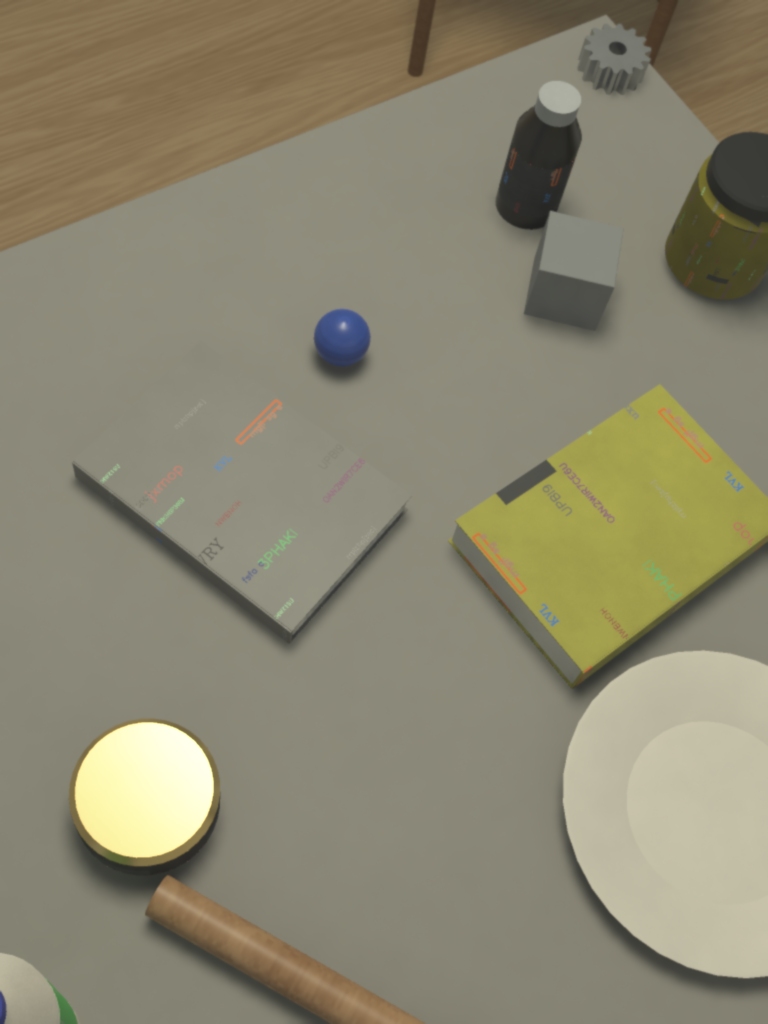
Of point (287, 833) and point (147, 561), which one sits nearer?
point (287, 833)

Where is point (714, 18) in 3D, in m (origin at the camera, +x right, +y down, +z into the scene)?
(0.631, -0.942, 2.477)

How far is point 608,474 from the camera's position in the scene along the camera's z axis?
86.6 cm

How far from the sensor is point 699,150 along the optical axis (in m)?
1.048

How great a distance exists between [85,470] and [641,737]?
39.2 centimetres

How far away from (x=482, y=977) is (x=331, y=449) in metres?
0.343

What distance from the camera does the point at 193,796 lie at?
0.737 metres

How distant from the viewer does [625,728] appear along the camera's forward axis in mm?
809

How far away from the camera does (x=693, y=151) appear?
1047 mm

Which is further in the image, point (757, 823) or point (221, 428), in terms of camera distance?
point (221, 428)

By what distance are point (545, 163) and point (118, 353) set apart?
33.1 centimetres

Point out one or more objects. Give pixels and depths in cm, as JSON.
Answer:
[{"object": "block", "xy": [574, 271], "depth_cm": 91.0}, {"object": "ball", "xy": [342, 337], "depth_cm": 88.6}]

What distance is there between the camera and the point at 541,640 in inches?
32.76

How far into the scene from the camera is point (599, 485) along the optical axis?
0.862 meters

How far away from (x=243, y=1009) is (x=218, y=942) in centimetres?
4.3

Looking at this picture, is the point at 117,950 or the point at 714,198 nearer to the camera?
the point at 117,950

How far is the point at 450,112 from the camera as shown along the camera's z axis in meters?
1.037

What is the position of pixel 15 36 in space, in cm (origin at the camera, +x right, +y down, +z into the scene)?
(-64.3, -83.0, 226.5)
